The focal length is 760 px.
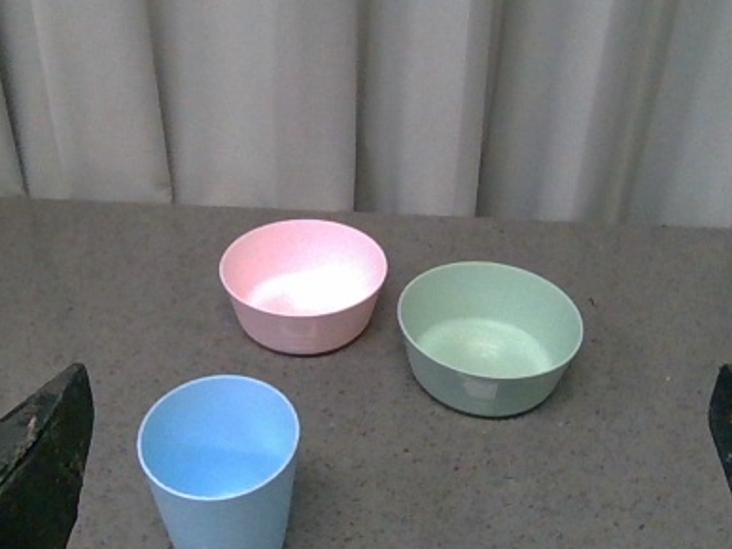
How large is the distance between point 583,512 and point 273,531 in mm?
177

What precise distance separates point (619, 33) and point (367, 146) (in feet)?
0.773

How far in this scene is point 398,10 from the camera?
614 mm

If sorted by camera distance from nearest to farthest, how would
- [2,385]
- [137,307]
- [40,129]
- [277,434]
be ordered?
[277,434], [2,385], [137,307], [40,129]

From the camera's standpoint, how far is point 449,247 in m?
0.656

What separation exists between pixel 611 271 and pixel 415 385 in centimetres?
22.2

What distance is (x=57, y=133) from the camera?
2.141 feet

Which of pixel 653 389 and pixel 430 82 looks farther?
pixel 430 82

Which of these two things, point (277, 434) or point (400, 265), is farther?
point (400, 265)

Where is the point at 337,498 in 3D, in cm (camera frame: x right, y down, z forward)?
(-1.7, 12.6, 43.4)

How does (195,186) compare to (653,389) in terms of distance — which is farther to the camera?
(195,186)

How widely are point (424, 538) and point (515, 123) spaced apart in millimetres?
404

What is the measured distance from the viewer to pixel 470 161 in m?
0.683

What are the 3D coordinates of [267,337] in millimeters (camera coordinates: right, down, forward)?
(-69, 43, 524)

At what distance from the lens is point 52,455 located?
86mm

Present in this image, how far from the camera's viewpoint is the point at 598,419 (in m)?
0.494

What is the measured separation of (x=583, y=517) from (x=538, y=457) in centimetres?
4.5

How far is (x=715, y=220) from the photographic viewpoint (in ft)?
2.340

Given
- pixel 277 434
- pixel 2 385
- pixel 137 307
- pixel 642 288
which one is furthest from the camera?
pixel 642 288

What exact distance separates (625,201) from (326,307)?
1.128ft

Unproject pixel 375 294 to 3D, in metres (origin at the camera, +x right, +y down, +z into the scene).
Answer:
(0.006, 0.013, 0.524)

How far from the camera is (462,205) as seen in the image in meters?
0.708

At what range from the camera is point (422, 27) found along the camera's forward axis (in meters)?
0.611
